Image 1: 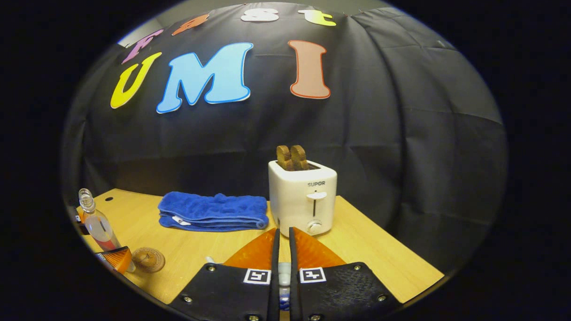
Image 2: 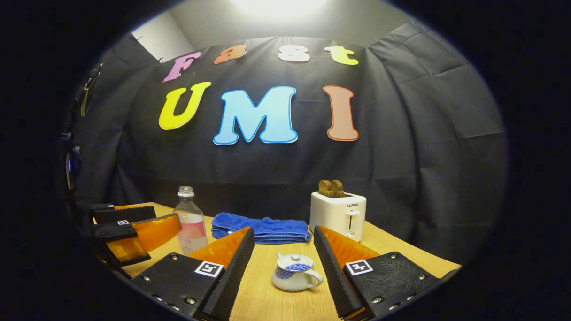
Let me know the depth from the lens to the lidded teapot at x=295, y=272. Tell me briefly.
The lidded teapot at x=295, y=272 sits about 169 mm away.

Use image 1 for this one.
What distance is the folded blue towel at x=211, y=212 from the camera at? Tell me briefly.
Looks like 343 mm.

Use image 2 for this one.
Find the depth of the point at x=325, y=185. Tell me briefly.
That's 467 mm.

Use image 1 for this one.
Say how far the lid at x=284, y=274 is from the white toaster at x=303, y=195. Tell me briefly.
It's about 212 mm.

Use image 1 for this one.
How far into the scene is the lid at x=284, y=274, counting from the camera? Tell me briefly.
It's about 62 mm away.

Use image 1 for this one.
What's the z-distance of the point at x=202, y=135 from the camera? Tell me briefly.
Its depth is about 422 mm.

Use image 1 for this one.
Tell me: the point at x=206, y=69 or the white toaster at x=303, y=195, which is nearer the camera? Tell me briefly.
The closer one is the white toaster at x=303, y=195.

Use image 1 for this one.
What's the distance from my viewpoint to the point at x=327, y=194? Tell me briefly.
Its depth is about 282 mm.

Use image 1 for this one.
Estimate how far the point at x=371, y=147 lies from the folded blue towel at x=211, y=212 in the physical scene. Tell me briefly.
585 mm

